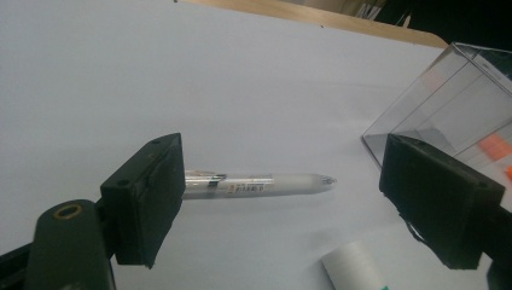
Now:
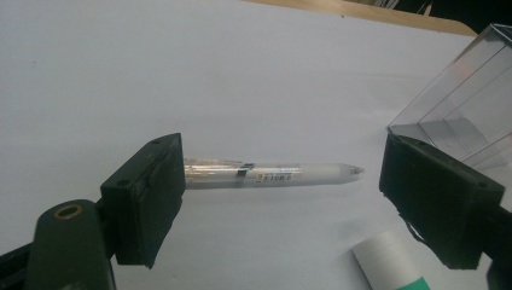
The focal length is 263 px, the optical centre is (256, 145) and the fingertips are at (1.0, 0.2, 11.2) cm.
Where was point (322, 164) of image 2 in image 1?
[294, 175]
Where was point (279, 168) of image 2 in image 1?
[251, 179]
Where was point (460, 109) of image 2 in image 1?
[431, 119]
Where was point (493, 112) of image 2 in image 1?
[459, 123]
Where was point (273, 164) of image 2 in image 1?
[245, 175]
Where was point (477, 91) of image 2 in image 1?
[445, 102]
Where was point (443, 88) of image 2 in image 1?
[415, 99]
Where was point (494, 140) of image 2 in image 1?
[462, 149]
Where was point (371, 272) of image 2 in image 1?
[338, 282]
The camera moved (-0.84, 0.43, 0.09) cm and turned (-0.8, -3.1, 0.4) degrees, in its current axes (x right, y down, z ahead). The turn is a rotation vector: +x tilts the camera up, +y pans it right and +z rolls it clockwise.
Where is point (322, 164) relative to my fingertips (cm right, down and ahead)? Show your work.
Same point in image 1: (294, 175)
Lens distortion: small
Corrected for the turn = (294, 175) rotated by (0.8, 3.1, -0.4) degrees = (309, 171)
Shift in x = 309 - 322 = -13 px
Pixels from centre = 309 - 256 = 53 px
Depth = (focal length * move right - pixels from centre * move ahead) / shift = (263 * (-0.84) - 53 * 0.09) / (-13) = (-220.92 - 4.77) / (-13) = -225.69 / (-13) = 17.4 cm
Right of the camera = (x - centre x) * depth / focal length = (322 - 256) * 17.4 / 263 = 4.4 cm
Down from the camera = (y - centre y) * depth / focal length = (164 - 145) * 17.4 / 263 = 1.3 cm
Offset = (right, down, depth) - fingertips = (4.4, 1.3, 17.4) - (1.0, 0.2, 11.2) = (3.4, 1.1, 6.2) cm
Between the fingers? no
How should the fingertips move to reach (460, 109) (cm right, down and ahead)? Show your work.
Same point in image 1: (431, 119)
Lens distortion: small, but there's too little parallax to triangulate reliably
Estimated depth ~ 18.2 cm
Right of the camera ~ 14.3 cm
Down from the camera ~ -2.5 cm
Offset = (right, down, depth) - fingertips = (14.3, -2.5, 18.2) - (1.0, 0.2, 11.2) = (13.3, -2.7, 7.0) cm
Between the fingers? no
